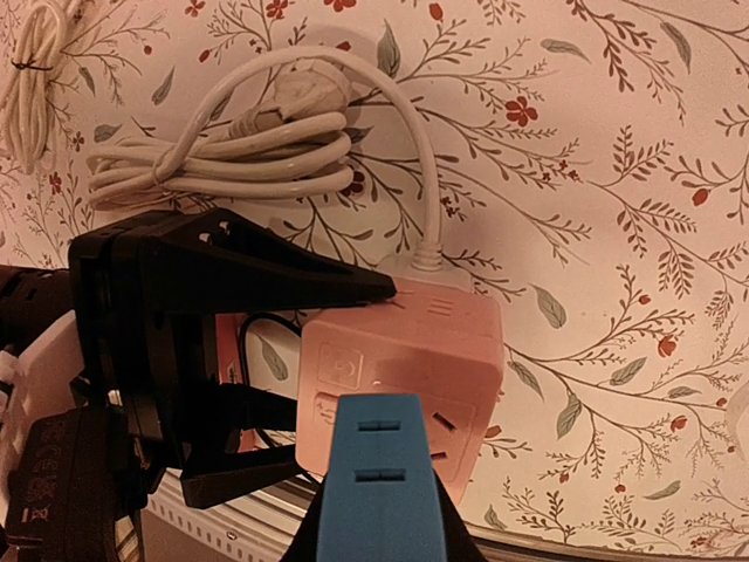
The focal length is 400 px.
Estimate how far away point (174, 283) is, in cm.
10.4
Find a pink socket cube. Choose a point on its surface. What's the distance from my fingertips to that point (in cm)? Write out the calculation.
Where the fingertips would meet: at (381, 484), depth: about 9.3 cm
Pink socket cube: at (430, 344), depth: about 10.7 cm
Ahead = object depth - fingertip depth = 10.7 - 9.3 = 1.4 cm
Right of the fingertips: about 1.3 cm
Down from the fingertips: about -3.5 cm
Total distance = sqrt(ahead^2 + right^2 + down^2) = sqrt(1.4^2 + 1.3^2 + (-3.5)^2) = 4.0 cm
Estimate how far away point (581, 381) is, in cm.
18.9
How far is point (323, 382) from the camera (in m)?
0.116
